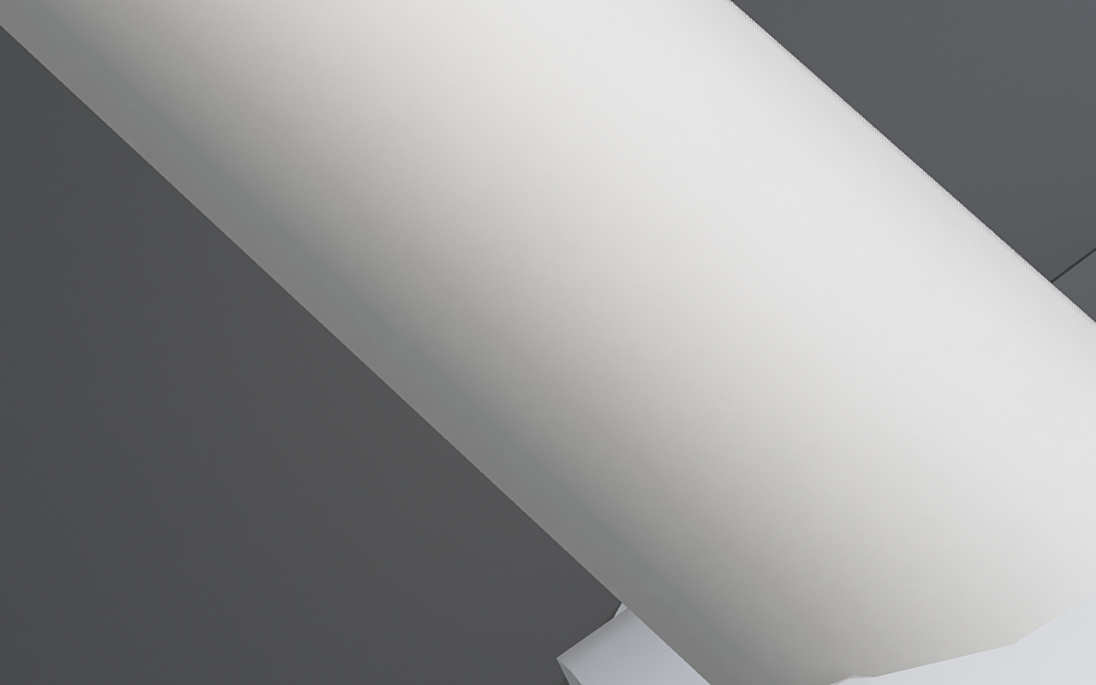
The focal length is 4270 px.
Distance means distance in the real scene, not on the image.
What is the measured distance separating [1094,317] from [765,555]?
476mm

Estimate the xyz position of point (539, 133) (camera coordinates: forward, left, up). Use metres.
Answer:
(0.641, 0.001, 0.031)

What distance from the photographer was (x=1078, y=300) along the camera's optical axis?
3.592ft

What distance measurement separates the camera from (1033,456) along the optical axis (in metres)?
0.626

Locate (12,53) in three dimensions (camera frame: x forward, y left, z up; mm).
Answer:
(1173, 147, 79)

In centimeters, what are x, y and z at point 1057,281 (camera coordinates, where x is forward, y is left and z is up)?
(109.5, -13.1, 1.6)

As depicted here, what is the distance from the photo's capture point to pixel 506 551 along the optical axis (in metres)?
1.153

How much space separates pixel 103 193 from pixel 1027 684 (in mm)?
594

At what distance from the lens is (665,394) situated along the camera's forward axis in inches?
24.98

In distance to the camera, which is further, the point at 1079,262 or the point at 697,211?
the point at 1079,262

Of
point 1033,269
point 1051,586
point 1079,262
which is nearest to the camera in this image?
point 1051,586

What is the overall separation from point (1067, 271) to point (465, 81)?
0.476 m

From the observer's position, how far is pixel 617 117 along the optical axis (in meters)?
0.641

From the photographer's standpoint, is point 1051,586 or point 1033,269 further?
point 1033,269

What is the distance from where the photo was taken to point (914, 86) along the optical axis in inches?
46.11

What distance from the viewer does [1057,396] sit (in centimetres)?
63.2

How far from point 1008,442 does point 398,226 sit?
9.8 centimetres

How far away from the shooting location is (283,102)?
65.2 cm

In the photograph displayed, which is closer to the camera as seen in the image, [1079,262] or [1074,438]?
[1074,438]

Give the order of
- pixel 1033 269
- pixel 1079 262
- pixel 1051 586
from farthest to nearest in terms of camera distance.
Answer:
pixel 1079 262 > pixel 1033 269 > pixel 1051 586

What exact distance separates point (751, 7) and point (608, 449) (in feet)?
1.793

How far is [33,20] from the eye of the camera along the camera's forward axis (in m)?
0.679
